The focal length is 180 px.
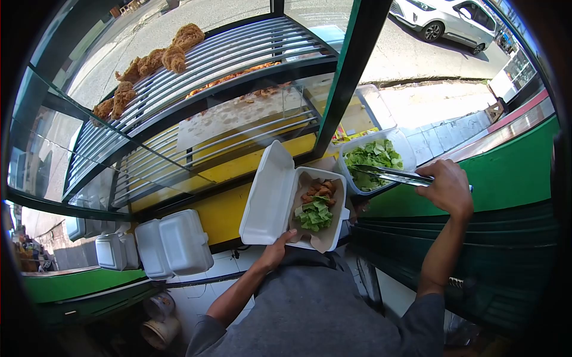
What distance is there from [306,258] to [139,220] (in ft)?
1.80

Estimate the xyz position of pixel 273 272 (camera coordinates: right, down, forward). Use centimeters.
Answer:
(-2.8, 23.6, 40.5)

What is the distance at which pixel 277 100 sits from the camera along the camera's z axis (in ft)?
1.52

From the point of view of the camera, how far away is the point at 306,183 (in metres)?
0.46

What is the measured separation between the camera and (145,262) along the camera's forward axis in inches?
15.62

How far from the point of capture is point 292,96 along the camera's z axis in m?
0.46

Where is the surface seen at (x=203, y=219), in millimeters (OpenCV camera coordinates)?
(-245, 130, 501)

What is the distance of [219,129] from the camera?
1.427ft

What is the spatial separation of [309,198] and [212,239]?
305mm

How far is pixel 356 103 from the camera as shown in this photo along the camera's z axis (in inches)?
22.72

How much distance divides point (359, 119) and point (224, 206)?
527mm

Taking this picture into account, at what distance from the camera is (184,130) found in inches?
17.94

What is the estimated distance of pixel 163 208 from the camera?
46.1 centimetres

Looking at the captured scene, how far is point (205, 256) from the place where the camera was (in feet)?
1.43

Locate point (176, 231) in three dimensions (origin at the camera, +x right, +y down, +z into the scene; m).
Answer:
(-0.287, 0.147, 0.407)
